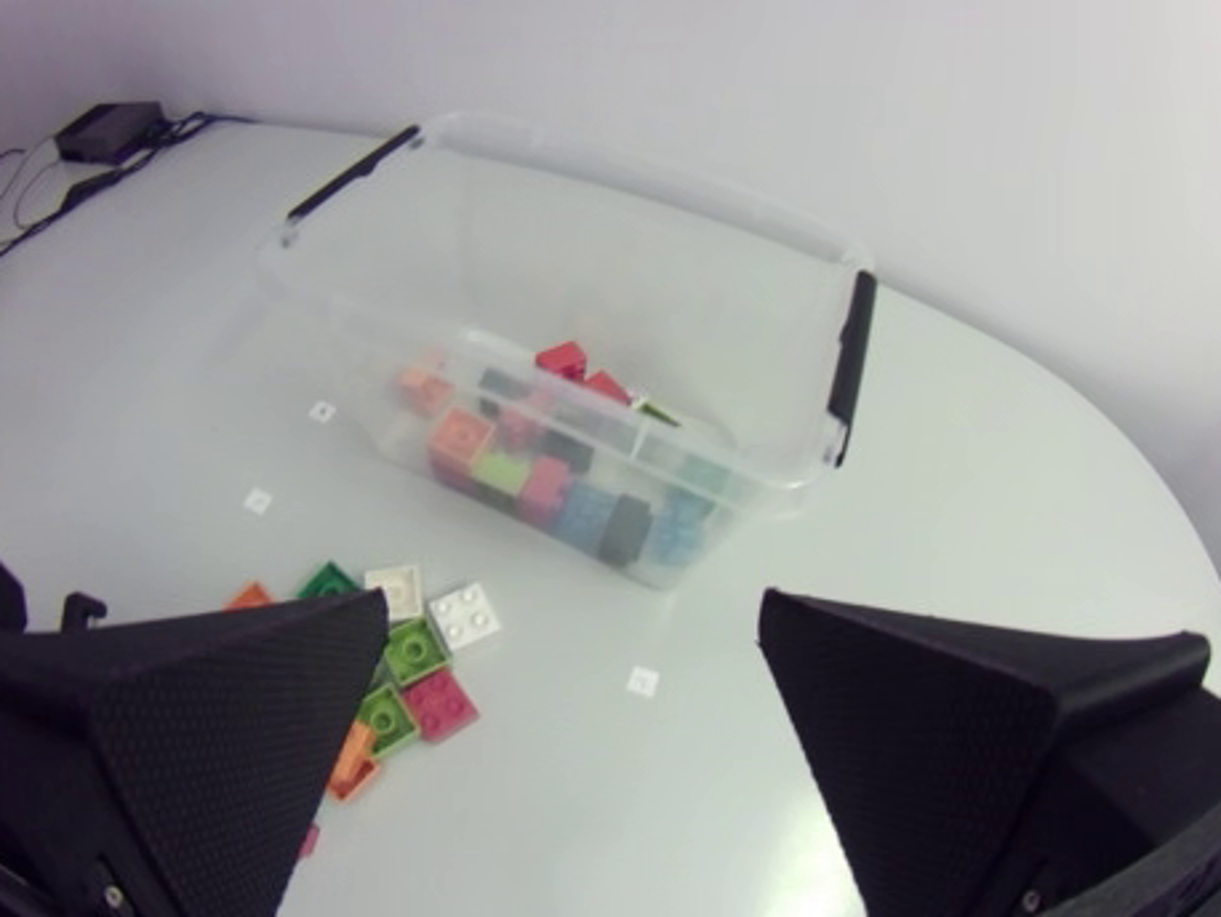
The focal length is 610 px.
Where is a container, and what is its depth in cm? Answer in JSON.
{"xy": [585, 321], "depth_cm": 42.1}
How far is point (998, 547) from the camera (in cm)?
39.5
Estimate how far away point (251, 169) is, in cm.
62.2
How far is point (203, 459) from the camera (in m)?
0.39
